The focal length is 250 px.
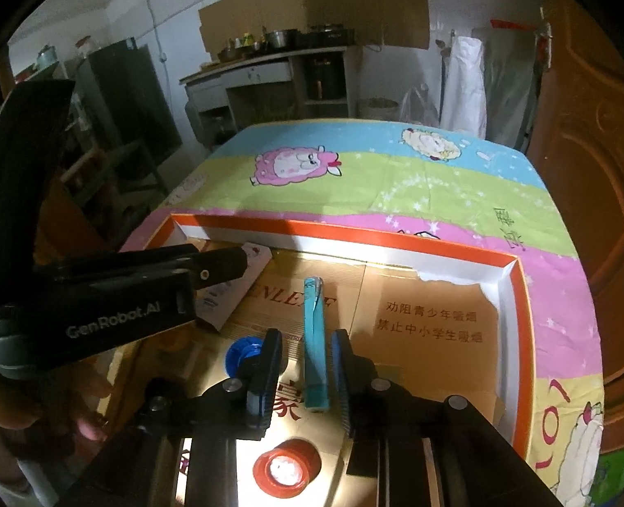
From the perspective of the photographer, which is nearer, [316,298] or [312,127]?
[316,298]

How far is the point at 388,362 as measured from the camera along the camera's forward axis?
0.440ft

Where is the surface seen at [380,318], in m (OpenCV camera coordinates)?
(0.044, 0.041, 0.154)

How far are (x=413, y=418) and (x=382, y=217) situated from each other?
17.8 cm

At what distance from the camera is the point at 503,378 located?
4.24 inches

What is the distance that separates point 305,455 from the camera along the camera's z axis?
101 millimetres

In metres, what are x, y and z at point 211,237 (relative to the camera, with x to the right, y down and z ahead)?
(-0.094, -0.016, 0.224)

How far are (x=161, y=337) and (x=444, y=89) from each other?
1.479 meters

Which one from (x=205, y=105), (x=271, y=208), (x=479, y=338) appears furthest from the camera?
(x=205, y=105)

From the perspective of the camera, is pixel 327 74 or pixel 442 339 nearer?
pixel 442 339

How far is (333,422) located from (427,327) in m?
0.082

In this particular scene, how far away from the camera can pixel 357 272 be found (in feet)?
0.595

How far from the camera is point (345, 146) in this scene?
1.065ft

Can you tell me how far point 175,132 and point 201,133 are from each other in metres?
0.829

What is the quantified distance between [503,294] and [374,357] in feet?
0.338

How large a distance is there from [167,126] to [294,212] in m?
2.818

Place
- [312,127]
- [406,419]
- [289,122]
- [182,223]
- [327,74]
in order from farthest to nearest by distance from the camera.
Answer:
1. [327,74]
2. [289,122]
3. [312,127]
4. [182,223]
5. [406,419]

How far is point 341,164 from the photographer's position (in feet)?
0.958

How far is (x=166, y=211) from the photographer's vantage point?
288 millimetres

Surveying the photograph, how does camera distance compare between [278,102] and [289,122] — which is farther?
[278,102]

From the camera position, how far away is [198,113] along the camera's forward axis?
1.624 metres

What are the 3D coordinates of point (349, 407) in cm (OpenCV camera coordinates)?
(1.2, 4.9, 7.0)

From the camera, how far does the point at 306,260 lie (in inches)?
7.67
